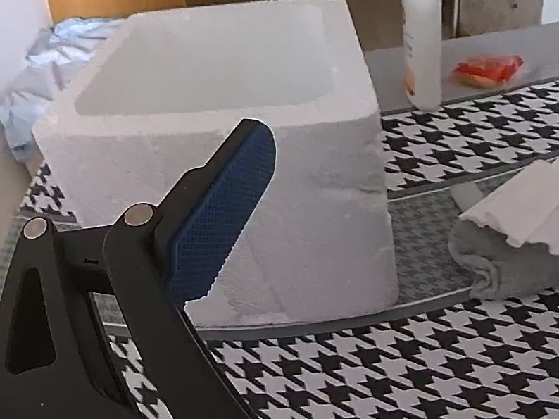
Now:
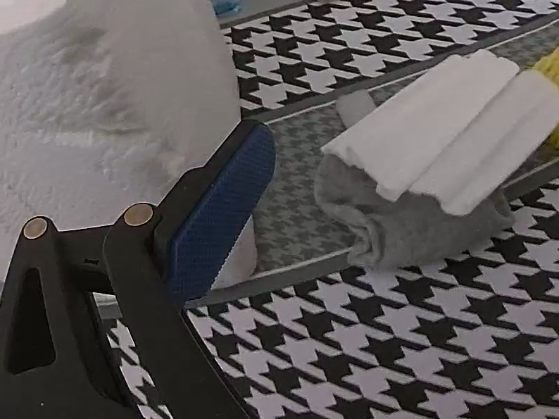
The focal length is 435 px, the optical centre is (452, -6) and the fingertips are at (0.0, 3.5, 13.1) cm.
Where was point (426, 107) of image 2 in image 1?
[535, 188]
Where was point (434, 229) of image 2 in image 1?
[538, 269]
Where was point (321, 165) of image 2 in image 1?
[453, 229]
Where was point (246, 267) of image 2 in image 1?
[388, 301]
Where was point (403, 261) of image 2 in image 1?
[510, 294]
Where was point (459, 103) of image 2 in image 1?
[552, 190]
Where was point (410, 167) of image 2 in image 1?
[528, 225]
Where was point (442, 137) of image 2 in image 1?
[544, 210]
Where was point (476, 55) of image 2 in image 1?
[558, 160]
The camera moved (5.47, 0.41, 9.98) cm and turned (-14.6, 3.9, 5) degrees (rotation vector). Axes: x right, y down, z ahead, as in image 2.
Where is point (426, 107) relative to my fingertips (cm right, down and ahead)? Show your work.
In image 1: (535, 188)
Lens distortion: too large to triangulate
Estimated depth ~ 20.1 cm
Right of the camera = (x - centre x) * depth / focal length = (426 - 452) * 20.1 / 435 = -1.2 cm
Down from the camera = (y - centre y) * depth / focal length = (107 - (-6)) * 20.1 / 435 = 5.2 cm
From the fingertips = (right, down, depth) - fingertips = (-1.2, 5.2, 20.1) - (0.0, 3.5, 13.1) = (-1.2, 1.7, 7.0) cm
Between the fingers? no
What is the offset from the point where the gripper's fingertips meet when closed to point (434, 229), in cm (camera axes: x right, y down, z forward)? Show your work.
In image 1: (538, 269)
Lens distortion: too large to triangulate
Estimated depth ~ 16.2 cm
Right of the camera ~ -0.8 cm
Down from the camera ~ 9.8 cm
From the fingertips = (right, down, depth) - fingertips = (-0.8, 9.8, 16.2) - (0.0, 3.5, 13.1) = (-0.8, 6.3, 3.1) cm
Between the fingers? no
